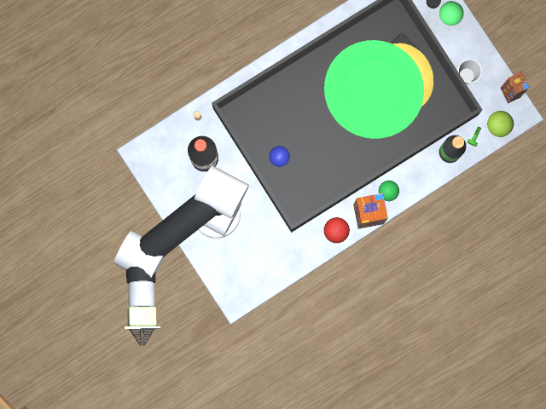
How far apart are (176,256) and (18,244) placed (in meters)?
0.480

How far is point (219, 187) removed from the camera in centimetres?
479.6

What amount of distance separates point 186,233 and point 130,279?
0.197 m

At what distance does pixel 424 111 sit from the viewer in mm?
5093

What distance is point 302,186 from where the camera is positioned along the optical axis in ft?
16.651

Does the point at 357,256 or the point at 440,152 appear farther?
the point at 357,256

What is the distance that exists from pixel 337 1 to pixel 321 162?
83.0 centimetres

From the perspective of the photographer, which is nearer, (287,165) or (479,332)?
(287,165)

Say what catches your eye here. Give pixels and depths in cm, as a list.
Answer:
- ball (279, 156): 502.5 cm
- box (514, 87): 491.2 cm

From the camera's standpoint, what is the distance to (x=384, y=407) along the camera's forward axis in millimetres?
5628

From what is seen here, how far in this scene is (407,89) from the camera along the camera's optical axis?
4996 mm

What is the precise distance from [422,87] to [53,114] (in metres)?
1.291

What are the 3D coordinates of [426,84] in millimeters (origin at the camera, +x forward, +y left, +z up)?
(5093, -417, 326)

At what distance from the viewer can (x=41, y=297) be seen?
5.656 metres

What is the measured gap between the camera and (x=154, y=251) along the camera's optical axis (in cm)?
490.7

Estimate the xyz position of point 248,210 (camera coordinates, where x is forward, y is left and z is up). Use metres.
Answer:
(5.073, 0.066, -0.015)

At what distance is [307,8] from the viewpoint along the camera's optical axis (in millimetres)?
5731
